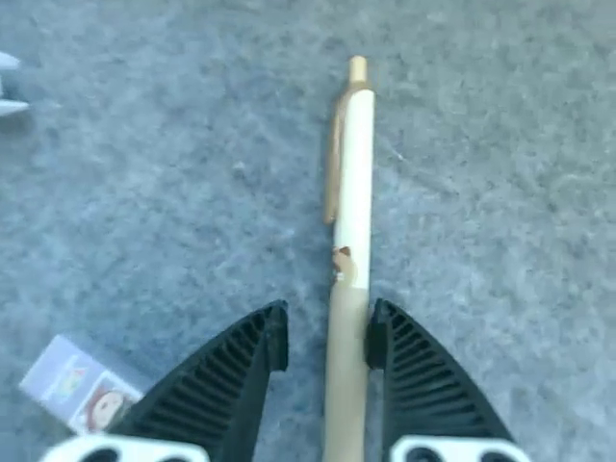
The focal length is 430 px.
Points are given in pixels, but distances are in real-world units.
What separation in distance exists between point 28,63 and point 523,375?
7.95 inches

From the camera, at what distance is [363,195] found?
0.14 meters

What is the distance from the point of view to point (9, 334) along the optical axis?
0.441 ft

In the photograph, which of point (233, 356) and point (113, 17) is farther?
point (113, 17)

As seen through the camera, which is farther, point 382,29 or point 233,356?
point 382,29

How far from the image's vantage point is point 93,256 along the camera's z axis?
0.14 m

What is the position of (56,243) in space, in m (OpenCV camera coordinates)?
(-0.086, 0.004, 0.143)

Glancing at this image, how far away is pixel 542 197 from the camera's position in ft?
0.47

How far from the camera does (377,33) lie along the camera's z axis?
162 millimetres

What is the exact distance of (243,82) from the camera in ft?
0.52

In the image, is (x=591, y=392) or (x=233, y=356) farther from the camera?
(x=591, y=392)

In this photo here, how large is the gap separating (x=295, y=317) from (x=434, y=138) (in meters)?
0.08

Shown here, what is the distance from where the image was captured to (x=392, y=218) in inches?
5.57

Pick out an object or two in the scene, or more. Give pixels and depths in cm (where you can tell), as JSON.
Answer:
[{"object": "cream pen", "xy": [355, 173], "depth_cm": 14.0}, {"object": "small clear packet", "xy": [72, 390]}]

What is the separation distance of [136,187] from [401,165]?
90 mm

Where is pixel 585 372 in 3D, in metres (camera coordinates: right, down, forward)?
(0.077, 0.041, 0.127)

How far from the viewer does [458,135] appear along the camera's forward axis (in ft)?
0.49
